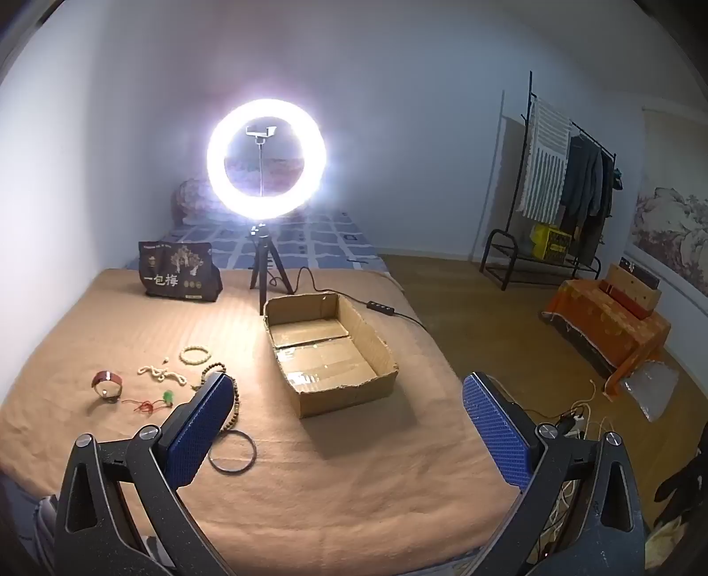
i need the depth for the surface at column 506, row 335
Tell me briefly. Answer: About 121.9 cm.
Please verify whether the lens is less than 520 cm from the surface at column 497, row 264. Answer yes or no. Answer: yes
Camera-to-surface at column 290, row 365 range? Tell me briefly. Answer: Somewhere near 46.0 cm.
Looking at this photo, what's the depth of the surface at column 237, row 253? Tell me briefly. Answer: Around 93.6 cm.
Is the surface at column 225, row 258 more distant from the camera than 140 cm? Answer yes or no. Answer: no
